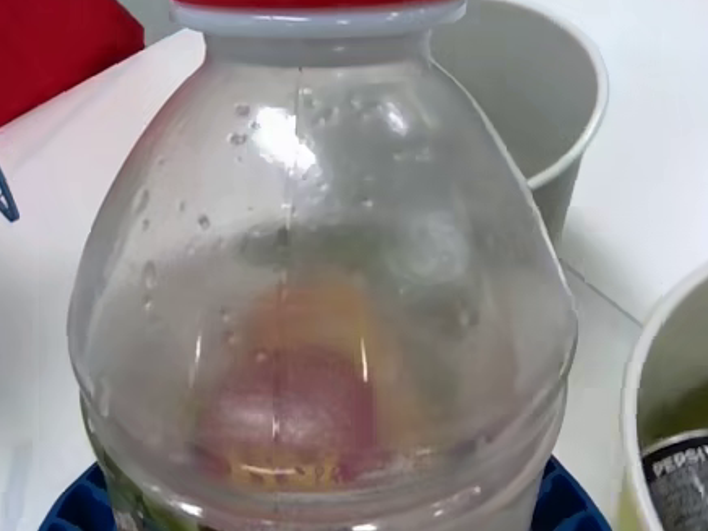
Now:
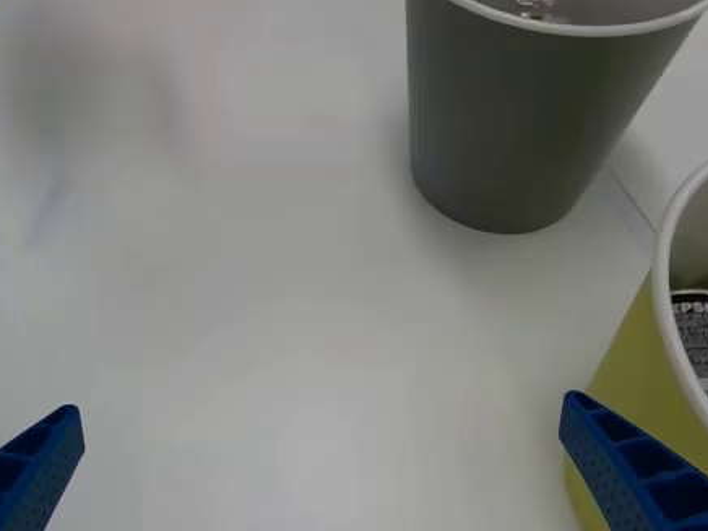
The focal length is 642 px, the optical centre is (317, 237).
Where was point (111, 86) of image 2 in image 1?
[47, 325]
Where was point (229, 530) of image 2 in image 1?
out of view
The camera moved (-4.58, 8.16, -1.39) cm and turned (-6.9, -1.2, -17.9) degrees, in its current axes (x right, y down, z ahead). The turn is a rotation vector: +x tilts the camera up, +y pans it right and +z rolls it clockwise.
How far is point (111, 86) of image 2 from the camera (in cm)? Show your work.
Match in image 1: (47, 325)
Lens distortion: small
Without the rotation = (47, 325) rotated by (6.9, 1.2, 17.9) degrees = (61, 164)
Shift in y = 164 − 86 = 78 px
Pixels from centre = 164 − 237 = -73 px
Depth = (focal length × move down − pixels from centre × move ahead) / shift = (642 × 8.16 − (-73) × (-1.39)) / 78 = (5238.72 − 101.47) / 78 = 5137.25 / 78 = 65.9 cm
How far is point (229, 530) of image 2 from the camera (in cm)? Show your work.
Match in image 1: out of view, so can't triangulate
Estimated depth ≈ 41.2 cm
